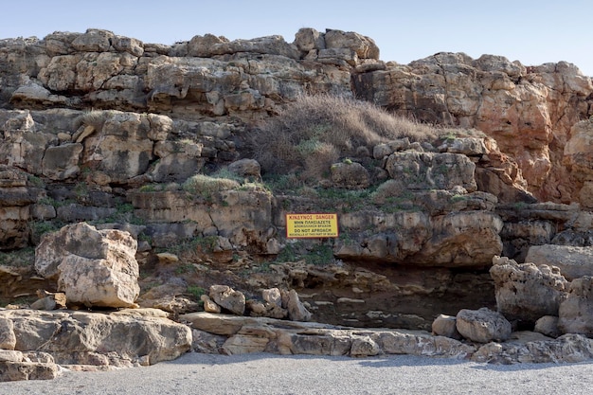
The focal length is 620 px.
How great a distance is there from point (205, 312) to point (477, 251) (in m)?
6.75

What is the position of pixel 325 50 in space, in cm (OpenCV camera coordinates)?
(102, -520, 2192)

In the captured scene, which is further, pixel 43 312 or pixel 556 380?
pixel 43 312

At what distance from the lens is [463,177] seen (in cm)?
1584

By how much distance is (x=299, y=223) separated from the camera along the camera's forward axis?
1467 centimetres

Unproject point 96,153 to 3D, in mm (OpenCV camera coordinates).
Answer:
(-4979, -1083, 15383)

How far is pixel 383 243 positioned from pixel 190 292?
178 inches

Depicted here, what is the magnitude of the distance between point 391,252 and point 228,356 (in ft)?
17.2

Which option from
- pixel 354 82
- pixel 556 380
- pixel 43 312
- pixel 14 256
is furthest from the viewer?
pixel 354 82

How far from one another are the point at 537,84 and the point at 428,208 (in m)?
10.9

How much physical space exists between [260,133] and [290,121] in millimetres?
1052

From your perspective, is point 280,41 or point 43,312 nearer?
point 43,312

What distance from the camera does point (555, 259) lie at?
13.2m

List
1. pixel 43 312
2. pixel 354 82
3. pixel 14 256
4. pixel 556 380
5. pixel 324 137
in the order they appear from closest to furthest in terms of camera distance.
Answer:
1. pixel 556 380
2. pixel 43 312
3. pixel 14 256
4. pixel 324 137
5. pixel 354 82

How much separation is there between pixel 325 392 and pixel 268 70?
14791mm

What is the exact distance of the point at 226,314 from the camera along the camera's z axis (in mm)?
11859

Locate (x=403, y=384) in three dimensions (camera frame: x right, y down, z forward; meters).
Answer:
(1.41, 2.47, 8.20)

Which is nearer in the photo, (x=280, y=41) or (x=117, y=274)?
(x=117, y=274)

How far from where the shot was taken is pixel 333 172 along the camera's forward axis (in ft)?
53.1

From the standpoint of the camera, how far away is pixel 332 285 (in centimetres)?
1429

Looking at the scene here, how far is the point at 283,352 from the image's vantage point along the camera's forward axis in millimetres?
10781

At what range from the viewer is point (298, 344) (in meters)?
10.8

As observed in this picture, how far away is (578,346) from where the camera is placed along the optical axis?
10.2 m
